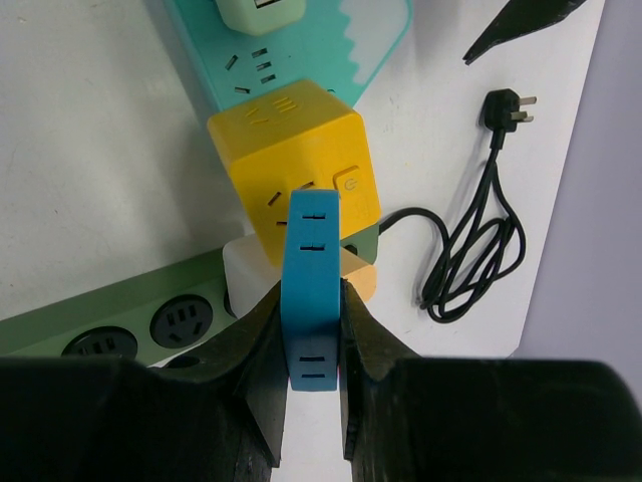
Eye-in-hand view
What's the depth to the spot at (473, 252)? ~477 millimetres.
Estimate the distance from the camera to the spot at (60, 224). ~197 millimetres.
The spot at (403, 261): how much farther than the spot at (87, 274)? ~178 millimetres.
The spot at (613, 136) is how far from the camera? ~467 millimetres.
